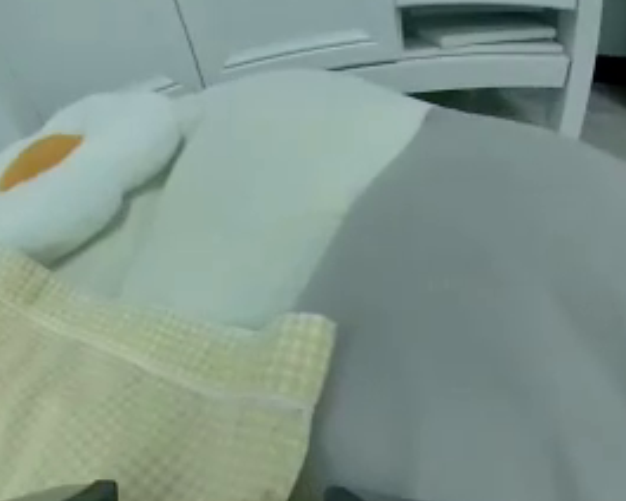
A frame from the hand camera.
Find the distance between the spot at pixel (227, 102) and the camera. Report lengths in cm. Round it. Just the number.
Answer: 34
The spot at pixel (520, 384) closer than the spot at pixel (523, 154)? Answer yes or no.
Answer: Yes.
How far off is the spot at pixel (180, 251) from whoever took this picture in cm? Round it. Just the number.
Answer: 25
How much distance separates the camera from the spot at pixel (180, 197) in cm? Round it. Just the number.
Answer: 28
Distance of the spot at pixel (296, 431) from the lens in cm? Round it. Just the number.
Answer: 14
